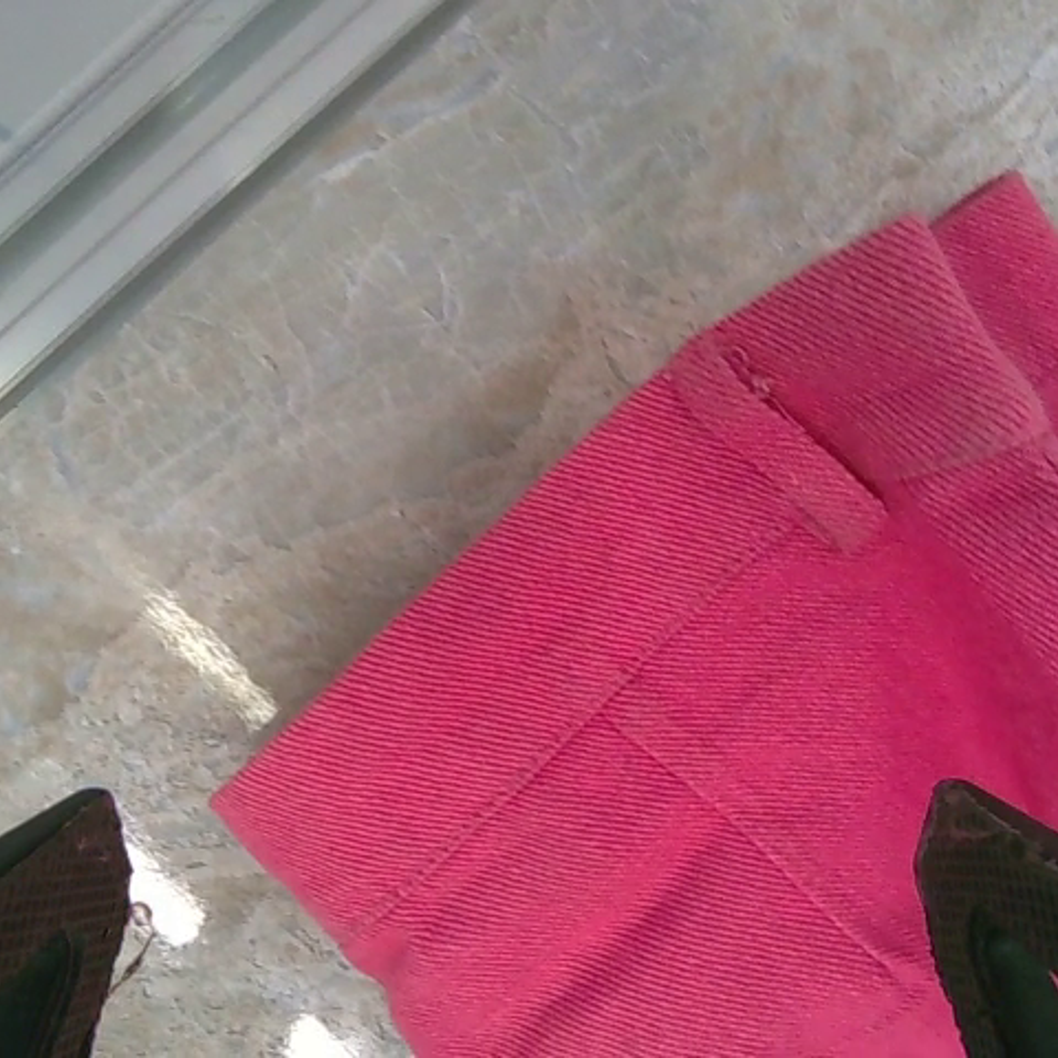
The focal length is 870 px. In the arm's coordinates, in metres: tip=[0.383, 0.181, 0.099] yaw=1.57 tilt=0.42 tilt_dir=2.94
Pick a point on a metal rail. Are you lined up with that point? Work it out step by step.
Metal rail: at (73, 267)
Going straight down, the gripper lands at: (488, 680)
Offset right in the picture ≈ -0.089 m
Offset up in the picture ≈ 0.088 m
Picture right, in the arm's axes = (cos(yaw), sin(yaw)) = (cos(1.57), sin(1.57)) = (0.001, 1.000)
Picture up, in the arm's axes = (-sin(yaw), cos(yaw)) = (-1.000, 0.001)
Move = offset right × picture right + offset up × picture up = -0.089 × (0.001, 1.000) + 0.088 × (-1.000, 0.001) = (-0.088, -0.089) m
New position = tip + move = (0.383, 0.181) + (-0.088, -0.089) = (0.295, 0.092) m
Length of the move = √((-0.088)² + (-0.089)²) = 0.125 m
Lined up (within 0.02 m)? 0.125 ≥ 0.02, so no
